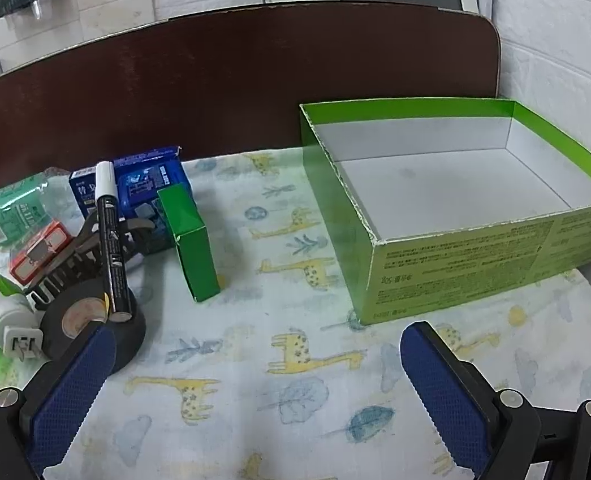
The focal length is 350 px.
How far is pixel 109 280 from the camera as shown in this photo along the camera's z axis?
0.194 metres

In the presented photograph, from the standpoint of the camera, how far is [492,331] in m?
0.197

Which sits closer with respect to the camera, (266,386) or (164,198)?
(266,386)

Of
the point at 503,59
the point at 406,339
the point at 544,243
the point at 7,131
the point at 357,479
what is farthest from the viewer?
the point at 503,59

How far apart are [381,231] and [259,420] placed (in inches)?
6.86

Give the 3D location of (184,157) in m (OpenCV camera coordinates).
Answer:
(-0.117, -0.087, 0.346)

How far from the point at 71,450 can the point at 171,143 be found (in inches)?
11.62

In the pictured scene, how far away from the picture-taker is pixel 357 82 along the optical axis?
324mm

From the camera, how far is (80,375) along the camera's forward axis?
3.00 inches

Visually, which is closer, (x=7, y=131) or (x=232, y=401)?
(x=232, y=401)

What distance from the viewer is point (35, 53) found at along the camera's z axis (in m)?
0.615

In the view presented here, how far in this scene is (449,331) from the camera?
7.92 inches

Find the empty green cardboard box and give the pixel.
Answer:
(487, 245)

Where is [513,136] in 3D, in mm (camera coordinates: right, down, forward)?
(281, -125, 366)

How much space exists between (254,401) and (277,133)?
0.262m

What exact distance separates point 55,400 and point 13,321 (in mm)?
155

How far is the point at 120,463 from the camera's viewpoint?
138mm

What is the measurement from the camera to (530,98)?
1.044 feet
